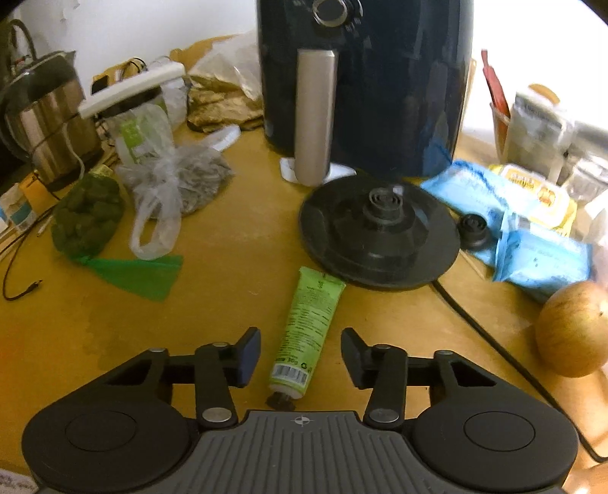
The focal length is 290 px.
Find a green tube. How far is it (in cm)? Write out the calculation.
Position in the image: (312, 315)
Endpoints: (285, 329), (323, 343)
Size in the image = √((323 − 285)² + (343 − 329)²) = 40 px
Physical size ≈ 2.6 cm
Distance from the camera = focal length × physical size ÷ size in the image = 290 × 2.6 ÷ 40 = 18.9 cm
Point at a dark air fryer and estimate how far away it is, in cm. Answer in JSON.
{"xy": [365, 76], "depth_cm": 21.5}
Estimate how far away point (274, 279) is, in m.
0.225
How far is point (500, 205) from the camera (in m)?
0.223
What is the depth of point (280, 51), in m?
0.227
